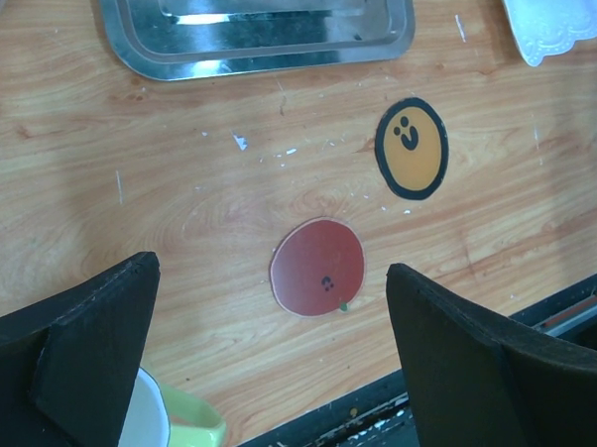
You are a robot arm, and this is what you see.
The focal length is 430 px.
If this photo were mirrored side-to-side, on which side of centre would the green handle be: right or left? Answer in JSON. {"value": "right"}
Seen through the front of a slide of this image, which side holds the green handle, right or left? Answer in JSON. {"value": "left"}
